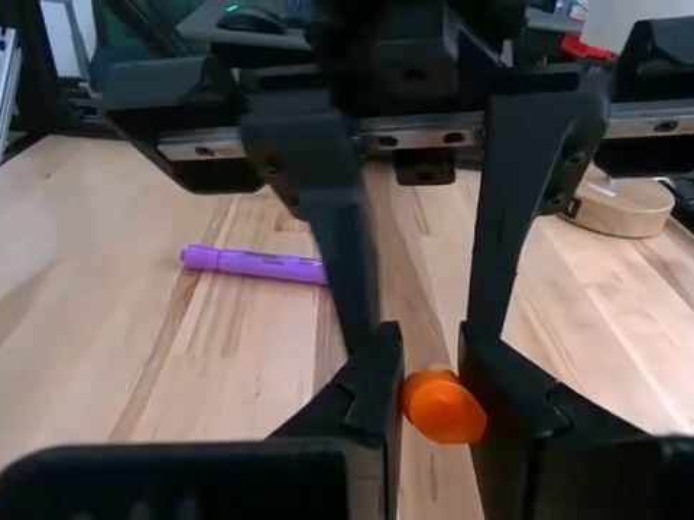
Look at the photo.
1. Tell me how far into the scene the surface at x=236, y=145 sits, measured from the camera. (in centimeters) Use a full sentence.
The z-distance from the camera to the surface at x=236, y=145 is 14.8 centimeters.
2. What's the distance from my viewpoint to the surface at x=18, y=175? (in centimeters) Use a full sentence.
The distance between the lens and the surface at x=18, y=175 is 46.5 centimeters.
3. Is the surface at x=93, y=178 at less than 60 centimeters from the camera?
Yep.
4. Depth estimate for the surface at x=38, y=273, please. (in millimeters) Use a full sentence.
Measured from the camera, the surface at x=38, y=273 is 348 millimeters away.
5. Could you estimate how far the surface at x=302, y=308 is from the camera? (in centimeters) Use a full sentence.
The z-distance from the camera to the surface at x=302, y=308 is 33.6 centimeters.
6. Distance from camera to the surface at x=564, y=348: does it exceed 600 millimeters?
Nope.
